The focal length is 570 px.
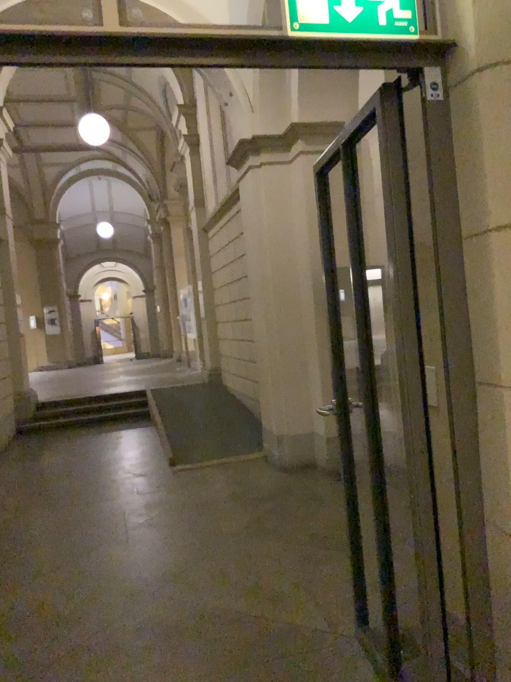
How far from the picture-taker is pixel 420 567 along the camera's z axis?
5.79ft

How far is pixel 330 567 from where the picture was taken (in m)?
3.21

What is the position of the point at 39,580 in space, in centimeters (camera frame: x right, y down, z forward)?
(-127, 146, 337)

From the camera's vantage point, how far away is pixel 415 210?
1.69 meters

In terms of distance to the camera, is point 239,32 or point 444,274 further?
point 444,274

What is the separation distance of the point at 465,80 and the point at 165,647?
253 cm

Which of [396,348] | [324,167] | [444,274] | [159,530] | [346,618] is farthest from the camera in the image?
[159,530]

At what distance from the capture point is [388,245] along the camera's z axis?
174 cm

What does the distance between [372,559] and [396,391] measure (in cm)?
79

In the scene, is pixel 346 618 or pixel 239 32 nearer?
pixel 239 32

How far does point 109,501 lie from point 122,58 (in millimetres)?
4067

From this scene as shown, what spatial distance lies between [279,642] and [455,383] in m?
1.59

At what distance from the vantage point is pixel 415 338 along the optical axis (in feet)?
5.56

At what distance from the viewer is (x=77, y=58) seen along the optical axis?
1.36 meters

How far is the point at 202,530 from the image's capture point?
393cm

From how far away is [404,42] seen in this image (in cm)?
151

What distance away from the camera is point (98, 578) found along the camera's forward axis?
3.32 meters

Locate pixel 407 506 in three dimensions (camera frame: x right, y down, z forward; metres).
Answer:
(0.51, 0.58, 1.90)

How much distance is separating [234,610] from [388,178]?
221cm

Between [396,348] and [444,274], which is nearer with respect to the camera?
[444,274]

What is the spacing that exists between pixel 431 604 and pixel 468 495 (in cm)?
39

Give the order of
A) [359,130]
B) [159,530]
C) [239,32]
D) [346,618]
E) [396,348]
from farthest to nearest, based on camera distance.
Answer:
[159,530] → [346,618] → [359,130] → [396,348] → [239,32]

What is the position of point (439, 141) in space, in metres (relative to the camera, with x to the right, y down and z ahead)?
(0.51, -0.53, 1.57)
